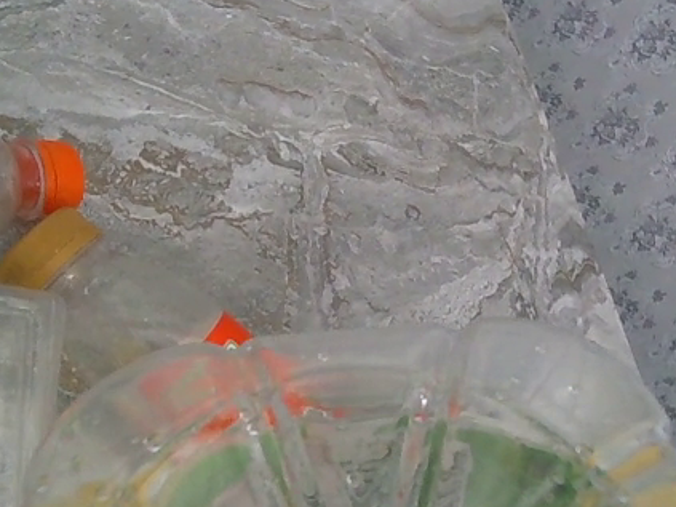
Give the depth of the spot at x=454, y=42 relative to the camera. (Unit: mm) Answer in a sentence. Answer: The spot at x=454, y=42 has a depth from the camera of 524 mm.
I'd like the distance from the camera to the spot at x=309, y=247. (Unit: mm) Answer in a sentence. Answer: The range from the camera to the spot at x=309, y=247 is 365 mm.
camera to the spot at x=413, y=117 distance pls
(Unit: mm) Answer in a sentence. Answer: The distance from the camera to the spot at x=413, y=117 comes out to 460 mm.
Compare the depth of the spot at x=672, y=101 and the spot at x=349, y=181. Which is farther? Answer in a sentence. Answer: Checking the spot at x=672, y=101 against the spot at x=349, y=181, the farther from the camera turns out to be the spot at x=672, y=101.
